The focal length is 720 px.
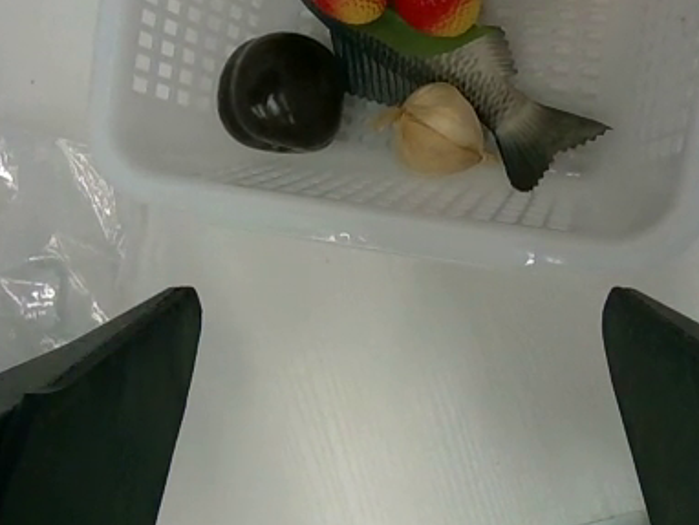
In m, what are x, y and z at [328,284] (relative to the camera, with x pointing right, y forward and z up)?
(-0.011, 0.399, -0.012)

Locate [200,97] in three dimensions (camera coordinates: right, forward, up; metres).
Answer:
(-0.075, 0.365, 0.084)

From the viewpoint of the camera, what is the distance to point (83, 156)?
446mm

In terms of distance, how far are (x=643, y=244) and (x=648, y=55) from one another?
0.115 meters

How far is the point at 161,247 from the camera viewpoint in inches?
16.93

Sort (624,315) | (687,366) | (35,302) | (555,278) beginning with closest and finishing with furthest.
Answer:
(687,366), (624,315), (555,278), (35,302)

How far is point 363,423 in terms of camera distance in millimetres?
395

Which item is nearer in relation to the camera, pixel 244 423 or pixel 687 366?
pixel 687 366

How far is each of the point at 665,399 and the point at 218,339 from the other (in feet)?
1.087

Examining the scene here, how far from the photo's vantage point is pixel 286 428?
0.408m

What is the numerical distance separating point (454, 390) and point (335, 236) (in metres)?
0.132

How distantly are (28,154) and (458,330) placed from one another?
289 millimetres

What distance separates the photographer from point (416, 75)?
0.357m

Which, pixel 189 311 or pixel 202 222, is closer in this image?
pixel 189 311

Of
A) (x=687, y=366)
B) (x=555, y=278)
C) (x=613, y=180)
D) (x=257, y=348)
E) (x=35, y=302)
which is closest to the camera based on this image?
(x=687, y=366)

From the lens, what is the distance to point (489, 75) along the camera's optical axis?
347 mm

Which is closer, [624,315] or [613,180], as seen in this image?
[624,315]

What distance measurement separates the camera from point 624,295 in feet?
0.446

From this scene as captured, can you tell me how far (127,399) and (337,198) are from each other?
0.188 meters

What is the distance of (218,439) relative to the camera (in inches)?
16.56

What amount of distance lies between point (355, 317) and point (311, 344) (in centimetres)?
3.0

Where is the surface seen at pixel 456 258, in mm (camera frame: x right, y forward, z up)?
(42, 277, 2)

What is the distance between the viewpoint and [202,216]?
31.0cm
